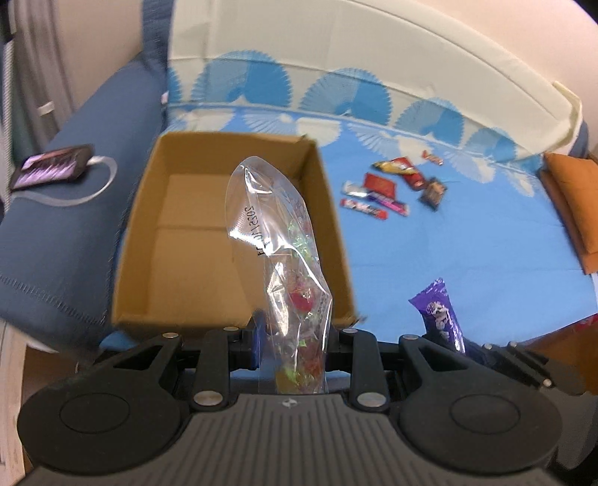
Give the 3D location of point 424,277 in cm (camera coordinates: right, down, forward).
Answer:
(26.7, 5.6, 51.4)

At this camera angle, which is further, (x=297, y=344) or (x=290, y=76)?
(x=290, y=76)

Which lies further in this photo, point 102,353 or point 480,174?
point 480,174

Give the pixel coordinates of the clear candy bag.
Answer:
(287, 261)

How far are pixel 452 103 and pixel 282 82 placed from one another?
1.778 feet

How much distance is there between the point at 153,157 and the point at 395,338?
50.7 cm

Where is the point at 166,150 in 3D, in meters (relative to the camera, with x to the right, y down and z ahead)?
(-0.231, -0.183, 0.455)

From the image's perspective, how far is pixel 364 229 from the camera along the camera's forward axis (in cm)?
55.6

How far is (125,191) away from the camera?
16.77 inches

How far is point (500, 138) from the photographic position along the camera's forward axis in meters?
0.761

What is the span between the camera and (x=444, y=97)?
0.679 m

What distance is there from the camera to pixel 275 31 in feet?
1.755

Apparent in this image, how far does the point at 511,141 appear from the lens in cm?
75.8

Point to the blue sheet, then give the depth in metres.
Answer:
(429, 254), 0.548 metres

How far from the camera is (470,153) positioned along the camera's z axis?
0.807 m

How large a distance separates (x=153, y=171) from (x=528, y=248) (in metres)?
0.972

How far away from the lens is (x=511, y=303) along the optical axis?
0.504 m

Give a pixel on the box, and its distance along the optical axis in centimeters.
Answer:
[179,224], 45.3 centimeters

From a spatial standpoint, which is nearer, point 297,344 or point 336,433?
point 336,433

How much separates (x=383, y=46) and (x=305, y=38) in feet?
0.701
